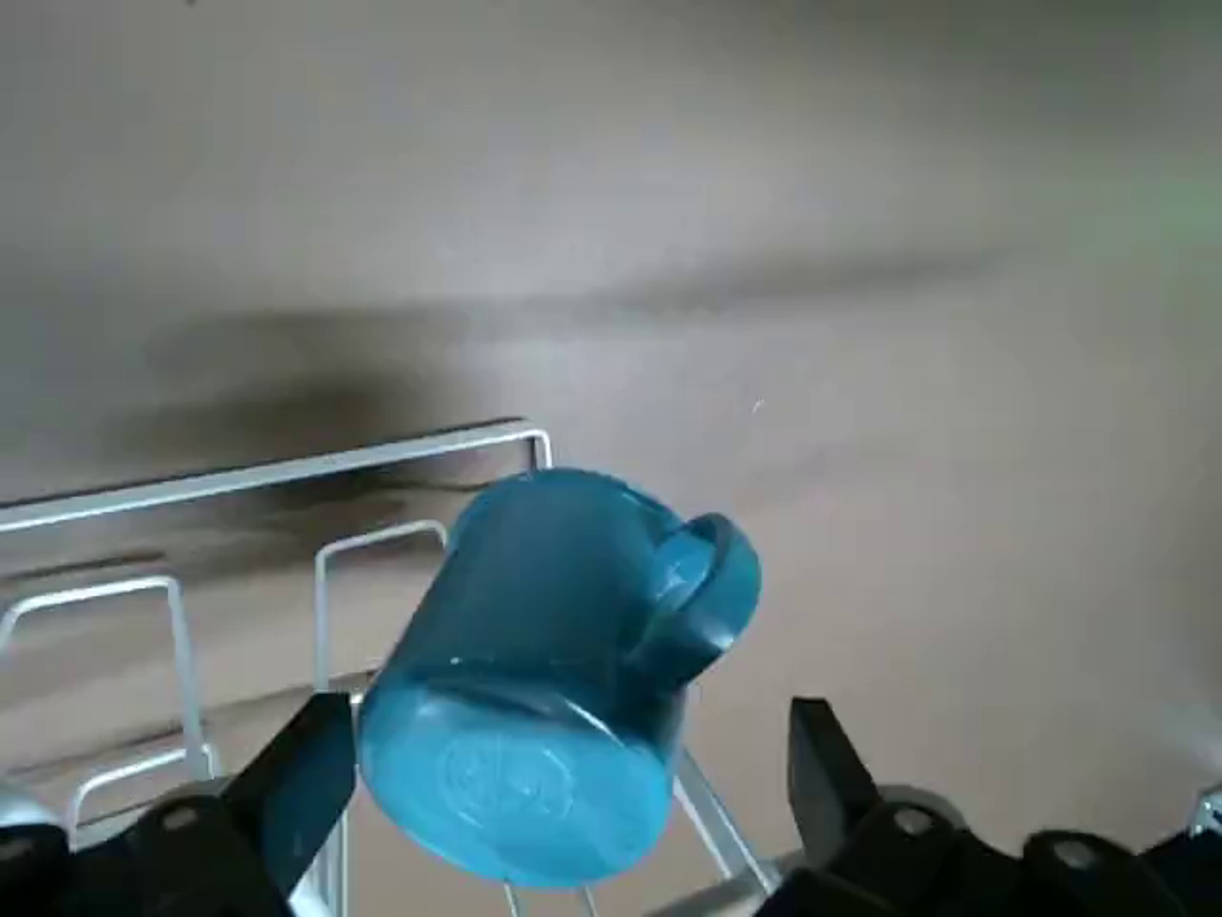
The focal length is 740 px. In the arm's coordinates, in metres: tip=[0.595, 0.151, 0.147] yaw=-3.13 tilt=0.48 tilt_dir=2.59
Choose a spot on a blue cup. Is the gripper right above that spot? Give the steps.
Blue cup: at (524, 705)
Where the gripper would land: (575, 708)
Error right in the image: about -0.015 m
Error up in the image: about 0.016 m
Image right, in the arm's axes = (cos(yaw), sin(yaw)) = (cos(-3.13), sin(-3.13)) = (-1.000, -0.012)
Image up, in the arm's axes = (-sin(yaw), cos(yaw)) = (0.012, -1.000)
Move = error right * image right + error up * image up = -0.015 * (-1.000, -0.012) + 0.016 * (0.012, -1.000) = (0.015, -0.016) m
New position = tip + move = (0.595, 0.151) + (0.015, -0.016) = (0.610, 0.135) m
Distance to move = sqrt(0.015^2 + (-0.016)^2) = 0.022 m
Lined up (within 0.02 m)? 0.022 >= 0.02, so no
